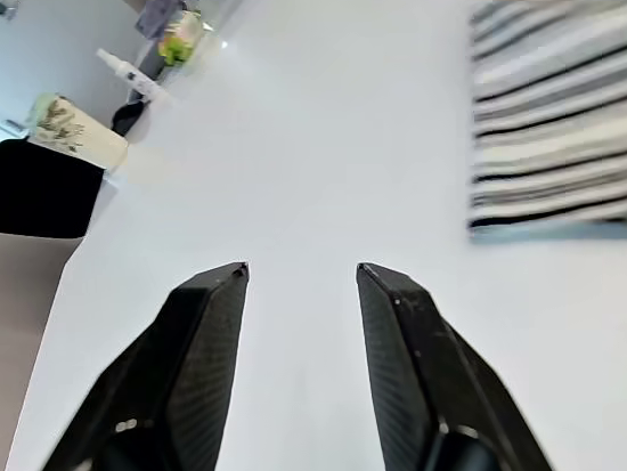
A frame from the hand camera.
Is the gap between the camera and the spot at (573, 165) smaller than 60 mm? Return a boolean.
false
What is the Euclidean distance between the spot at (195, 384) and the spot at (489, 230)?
109 mm
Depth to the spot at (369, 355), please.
87 mm
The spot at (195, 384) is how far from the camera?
60 mm
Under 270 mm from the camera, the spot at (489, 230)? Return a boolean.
true
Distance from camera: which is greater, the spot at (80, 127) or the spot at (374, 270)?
the spot at (80, 127)
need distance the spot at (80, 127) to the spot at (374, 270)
655 mm
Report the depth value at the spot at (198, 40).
604 mm
